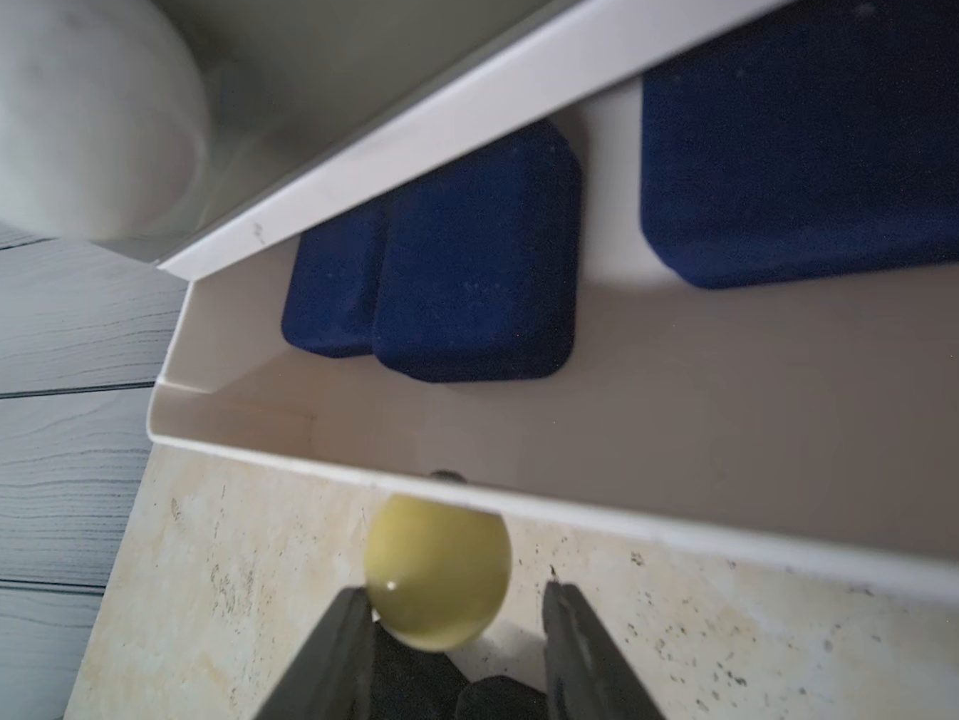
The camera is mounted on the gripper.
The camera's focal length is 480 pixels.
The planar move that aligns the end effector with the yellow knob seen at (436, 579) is 0.4 cm left and 1.5 cm up.
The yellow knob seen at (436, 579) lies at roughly 8.1 cm from the camera.
